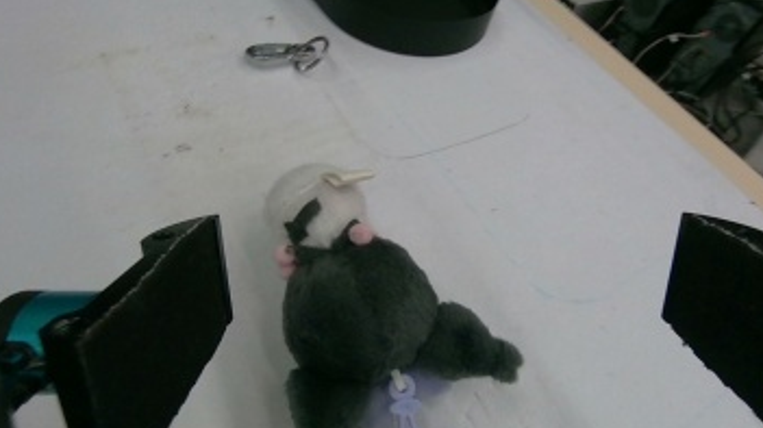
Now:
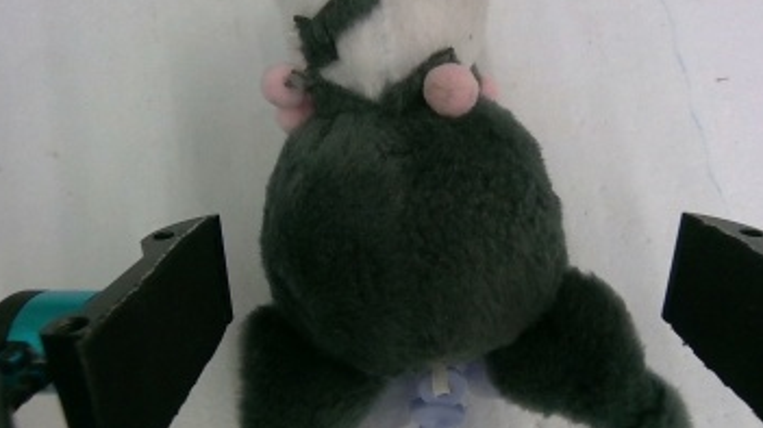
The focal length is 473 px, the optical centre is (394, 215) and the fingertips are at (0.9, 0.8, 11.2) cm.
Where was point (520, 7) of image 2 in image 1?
[381, 199]
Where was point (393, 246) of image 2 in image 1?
[357, 299]
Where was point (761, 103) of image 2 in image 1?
[517, 216]
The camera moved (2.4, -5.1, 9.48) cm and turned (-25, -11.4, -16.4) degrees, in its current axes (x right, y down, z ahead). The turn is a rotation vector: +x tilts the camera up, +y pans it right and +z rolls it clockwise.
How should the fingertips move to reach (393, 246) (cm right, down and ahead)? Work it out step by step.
In image 1: (357, 299)
Lens distortion: small
Without the rotation = (357, 299) rotated by (25, 11.4, 16.4) degrees = (460, 91)
Parallax in y = 91 − 246 = -155 px
Pixels from centre = 91 − 215 = -124 px
Depth = (focal length × move down − pixels from centre × move ahead) ÷ parallax = (473 × (-5.1) − (-124) × 9.48) ÷ (-155) = (-2412.3 − (-1175.52)) ÷ (-155) = -1236.78 ÷ (-155) = 8.0 cm
Right of the camera = (x − centre x) × depth ÷ focal length = (393 − 394) × 8.0 ÷ 473 = 0.0 cm
Down from the camera = (y − centre y) × depth ÷ focal length = (246 − 215) × 8.0 ÷ 473 = 0.5 cm
Offset = (right, down, depth) − fingertips = (0.0, 0.5, 8.0) − (0.9, 0.8, 11.2) = (-0.9, -0.3, -3.2) cm
Between the fingers? maybe
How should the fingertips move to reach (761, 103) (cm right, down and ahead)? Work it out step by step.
In image 1: (517, 216)
Lens distortion: small
Without the rotation = (517, 216) rotated by (25, 11.4, 16.4) degrees = (667, 48)
Parallax in x = 667 − 761 = -94 px
Pixels from centre = 667 − 394 = 273 px
Depth = (focal length × move right − pixels from centre × move ahead) ÷ parallax = (473 × 2.4 − 273 × 9.48) ÷ (-94) = (1135.2 − 2588.04) ÷ (-94) = -1452.84 ÷ (-94) = 15.5 cm
Right of the camera ≈ 12.2 cm
Down from the camera ≈ -3.7 cm
Offset = (right, down, depth) − fingertips = (12.2, -3.7, 15.5) − (0.9, 0.8, 11.2) = (11.3, -4.5, 4.3) cm
Between the fingers? no
